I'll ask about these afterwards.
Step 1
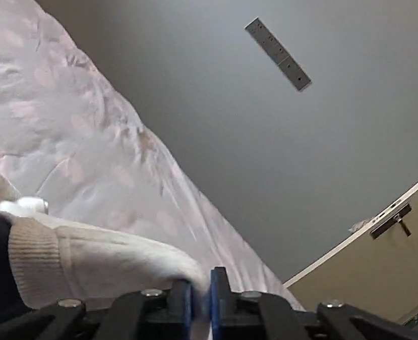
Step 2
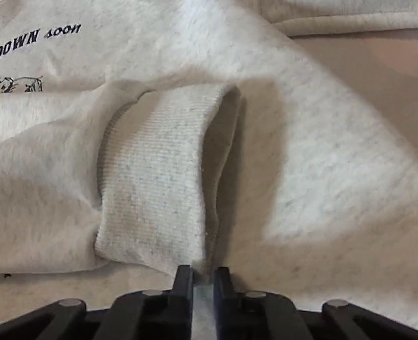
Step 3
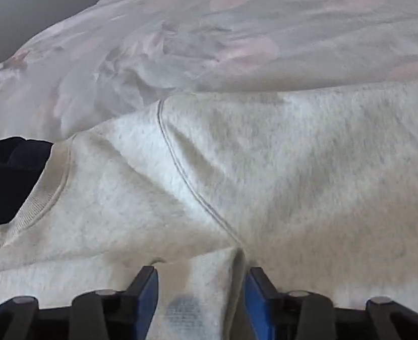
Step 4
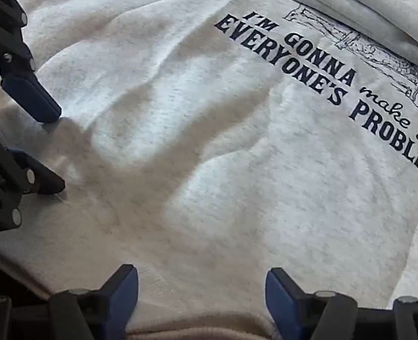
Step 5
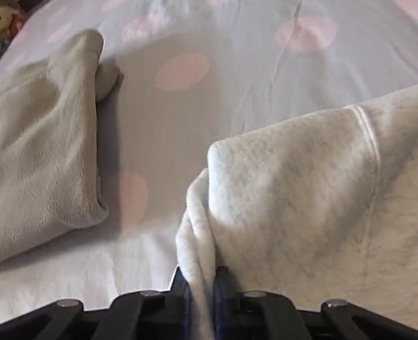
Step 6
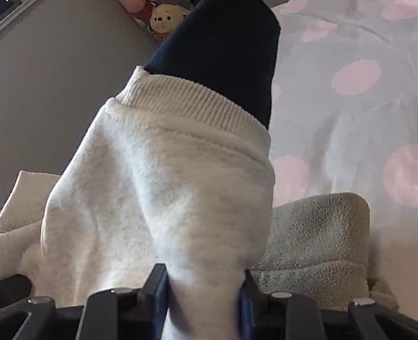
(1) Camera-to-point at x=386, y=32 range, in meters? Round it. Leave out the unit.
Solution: 0.5
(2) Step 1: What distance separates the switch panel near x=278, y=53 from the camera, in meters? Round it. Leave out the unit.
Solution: 1.8
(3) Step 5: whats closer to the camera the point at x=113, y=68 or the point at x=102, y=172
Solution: point at x=102, y=172
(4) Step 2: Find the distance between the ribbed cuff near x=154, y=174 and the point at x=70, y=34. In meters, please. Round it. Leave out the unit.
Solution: 0.2
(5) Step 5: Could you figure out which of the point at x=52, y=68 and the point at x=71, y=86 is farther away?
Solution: point at x=52, y=68
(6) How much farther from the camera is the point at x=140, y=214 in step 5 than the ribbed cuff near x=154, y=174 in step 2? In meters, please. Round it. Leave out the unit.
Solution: 0.2
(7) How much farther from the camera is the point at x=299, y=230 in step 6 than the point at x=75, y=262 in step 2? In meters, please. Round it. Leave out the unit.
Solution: 0.1
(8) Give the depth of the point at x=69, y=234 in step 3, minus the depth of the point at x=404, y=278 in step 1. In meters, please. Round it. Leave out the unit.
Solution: -1.6
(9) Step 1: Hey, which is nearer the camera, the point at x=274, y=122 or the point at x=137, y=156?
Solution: point at x=137, y=156
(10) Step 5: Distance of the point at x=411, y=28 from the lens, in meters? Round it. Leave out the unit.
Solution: 0.3
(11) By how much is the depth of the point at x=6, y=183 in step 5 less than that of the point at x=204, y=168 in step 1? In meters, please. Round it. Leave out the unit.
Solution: 1.6
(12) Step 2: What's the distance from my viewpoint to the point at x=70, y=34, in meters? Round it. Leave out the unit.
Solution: 0.3
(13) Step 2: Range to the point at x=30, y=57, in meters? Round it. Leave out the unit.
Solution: 0.3
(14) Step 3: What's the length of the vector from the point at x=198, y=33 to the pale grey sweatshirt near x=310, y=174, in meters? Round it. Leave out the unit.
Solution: 0.3
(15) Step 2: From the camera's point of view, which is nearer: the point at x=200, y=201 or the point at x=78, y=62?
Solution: point at x=200, y=201
